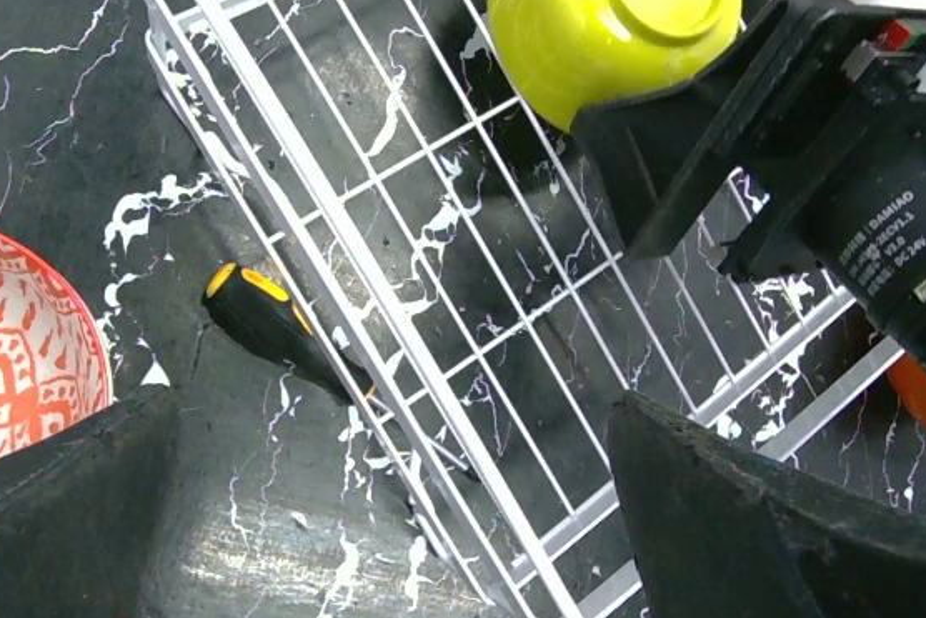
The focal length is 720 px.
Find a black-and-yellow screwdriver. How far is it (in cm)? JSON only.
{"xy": [247, 300], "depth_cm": 29.8}
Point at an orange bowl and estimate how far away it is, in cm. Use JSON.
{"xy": [913, 392], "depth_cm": 40.1}
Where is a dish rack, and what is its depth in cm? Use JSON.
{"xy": [522, 525], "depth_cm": 20.3}
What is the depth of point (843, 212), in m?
0.222
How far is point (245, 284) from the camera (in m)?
0.299
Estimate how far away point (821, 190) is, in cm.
22.2
